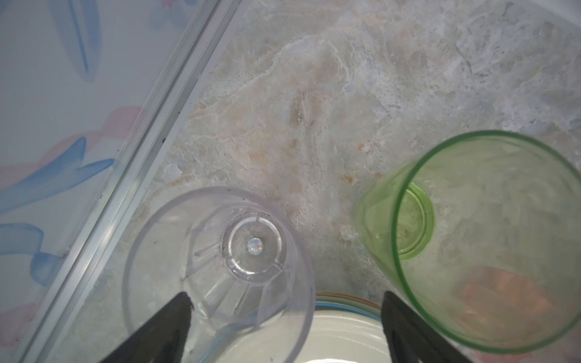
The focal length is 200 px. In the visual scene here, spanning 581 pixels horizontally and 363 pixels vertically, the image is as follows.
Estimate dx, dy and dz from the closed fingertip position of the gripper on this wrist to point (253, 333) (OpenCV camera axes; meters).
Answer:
(-0.020, 0.039, 0.039)

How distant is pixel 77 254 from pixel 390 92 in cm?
36.4

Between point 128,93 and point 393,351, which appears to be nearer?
point 393,351

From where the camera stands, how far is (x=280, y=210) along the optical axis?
0.18 m

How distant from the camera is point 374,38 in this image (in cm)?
18.1

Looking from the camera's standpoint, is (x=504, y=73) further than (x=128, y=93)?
No

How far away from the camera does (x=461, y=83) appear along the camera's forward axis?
176 millimetres

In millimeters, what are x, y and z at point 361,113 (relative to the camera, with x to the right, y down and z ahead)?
(67, -60, 178)

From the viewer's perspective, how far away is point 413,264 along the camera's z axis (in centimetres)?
16.9

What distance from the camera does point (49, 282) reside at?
226mm

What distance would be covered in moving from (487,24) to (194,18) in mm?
292

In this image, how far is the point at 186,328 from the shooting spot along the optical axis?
0.09 meters

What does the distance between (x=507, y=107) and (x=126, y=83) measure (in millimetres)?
353

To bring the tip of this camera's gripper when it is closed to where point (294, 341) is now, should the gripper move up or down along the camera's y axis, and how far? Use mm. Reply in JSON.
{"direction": "down", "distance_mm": 45}

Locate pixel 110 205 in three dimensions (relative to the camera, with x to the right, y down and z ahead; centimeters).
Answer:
(-19.8, 2.0, 23.0)

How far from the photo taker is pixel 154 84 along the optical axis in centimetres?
23.4

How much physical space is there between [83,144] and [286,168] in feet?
0.65

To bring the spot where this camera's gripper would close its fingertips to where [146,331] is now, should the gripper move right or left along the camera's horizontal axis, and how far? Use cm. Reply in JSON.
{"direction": "left", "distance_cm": 4.7}

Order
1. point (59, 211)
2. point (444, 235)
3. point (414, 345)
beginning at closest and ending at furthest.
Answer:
point (414, 345) → point (444, 235) → point (59, 211)

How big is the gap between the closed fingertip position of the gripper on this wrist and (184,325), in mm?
44

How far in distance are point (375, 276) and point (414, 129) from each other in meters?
0.12

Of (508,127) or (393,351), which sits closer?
(393,351)

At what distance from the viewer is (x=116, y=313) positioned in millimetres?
177

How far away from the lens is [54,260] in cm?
22.2

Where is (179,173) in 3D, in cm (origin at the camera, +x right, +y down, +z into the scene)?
(-9.5, -1.1, 18.2)

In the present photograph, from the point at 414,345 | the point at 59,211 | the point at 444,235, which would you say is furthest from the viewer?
the point at 59,211

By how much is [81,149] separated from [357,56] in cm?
27.1
